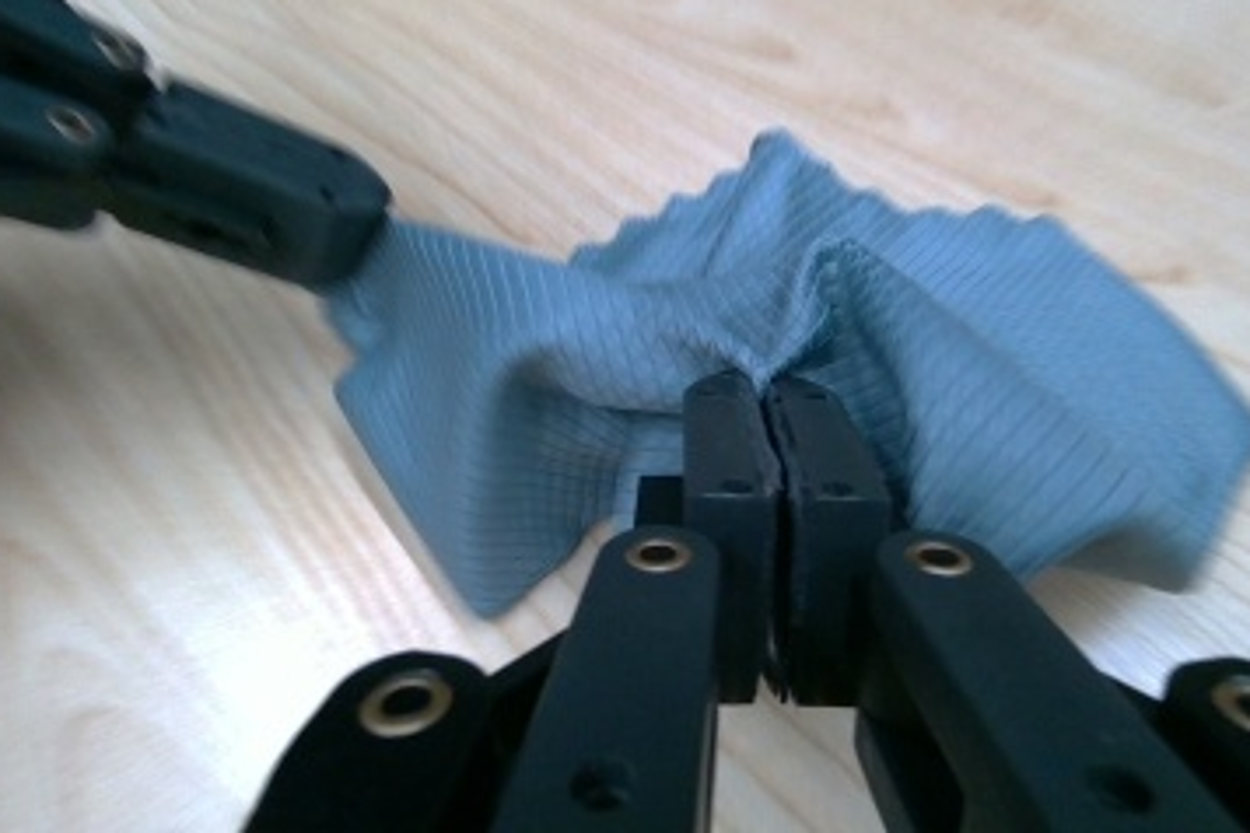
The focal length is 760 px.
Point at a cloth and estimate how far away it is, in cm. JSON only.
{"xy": [1066, 439], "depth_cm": 9.2}
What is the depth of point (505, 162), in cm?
20.3
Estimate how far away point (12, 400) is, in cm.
17.7
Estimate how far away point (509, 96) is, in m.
0.22
